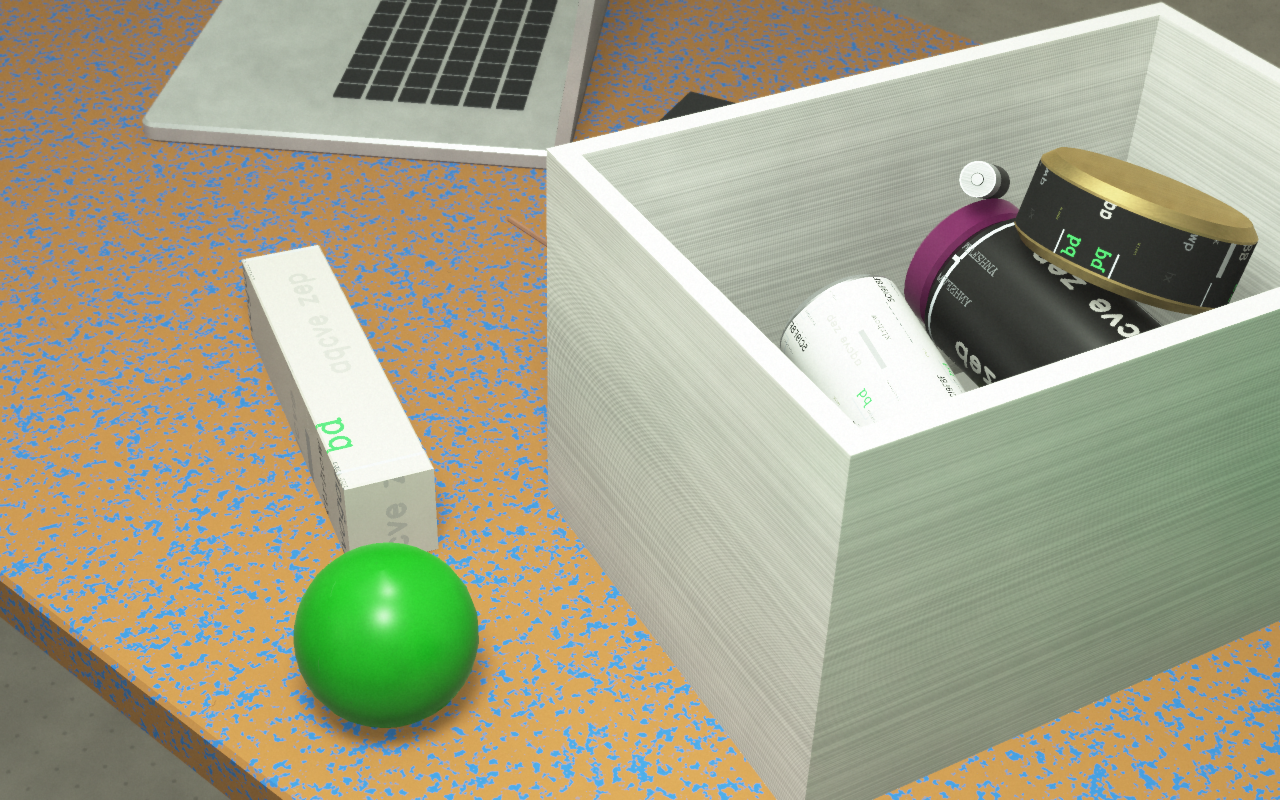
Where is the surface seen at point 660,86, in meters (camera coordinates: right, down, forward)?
(0.012, -0.190, 1.049)

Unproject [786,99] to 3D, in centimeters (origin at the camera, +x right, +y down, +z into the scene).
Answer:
(5.7, -11.7, 67.7)

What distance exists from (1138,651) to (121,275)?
52.2 cm

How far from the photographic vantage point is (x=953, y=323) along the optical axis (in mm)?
684

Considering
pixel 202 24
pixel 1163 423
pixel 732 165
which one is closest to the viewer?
pixel 1163 423

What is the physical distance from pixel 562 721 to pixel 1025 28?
81.60 inches

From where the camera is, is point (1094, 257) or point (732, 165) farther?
point (732, 165)

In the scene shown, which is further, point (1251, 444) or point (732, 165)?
point (732, 165)

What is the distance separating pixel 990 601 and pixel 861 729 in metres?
0.062

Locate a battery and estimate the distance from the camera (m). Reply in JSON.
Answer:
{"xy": [984, 180], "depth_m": 0.672}

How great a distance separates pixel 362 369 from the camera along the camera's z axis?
73.9 centimetres

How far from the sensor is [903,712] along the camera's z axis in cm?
59.6

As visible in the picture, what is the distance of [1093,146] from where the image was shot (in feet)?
2.547

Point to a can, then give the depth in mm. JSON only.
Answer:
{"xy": [1135, 231], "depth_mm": 614}

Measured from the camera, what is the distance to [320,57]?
1.040 m

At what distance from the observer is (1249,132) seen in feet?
2.371

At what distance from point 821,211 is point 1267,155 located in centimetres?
18.6

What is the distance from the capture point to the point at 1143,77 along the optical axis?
0.767 meters

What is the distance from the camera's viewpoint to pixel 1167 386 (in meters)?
0.564
